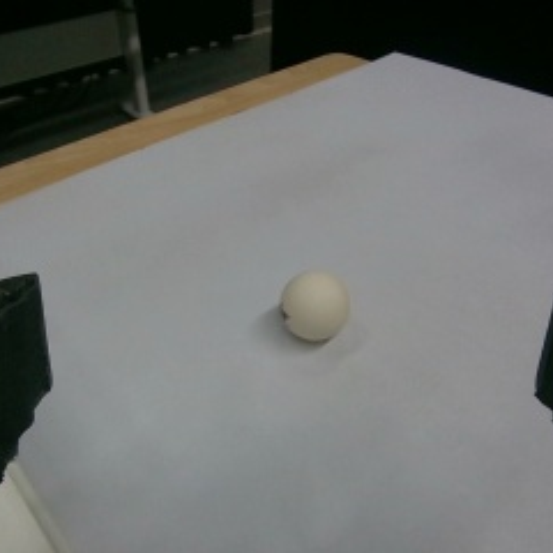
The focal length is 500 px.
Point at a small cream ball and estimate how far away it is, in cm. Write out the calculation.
Location: (312, 307)
Edges: (314, 270), (314, 342)
Size in the image = 342 - 270 = 72 px
Real size: about 4.0 cm
Distance = focal length * real size / size in the image = 500 * 4.0 / 72 = 27.8 cm
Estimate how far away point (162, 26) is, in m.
2.20
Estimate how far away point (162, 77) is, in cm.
229.6
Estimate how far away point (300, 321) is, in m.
0.28
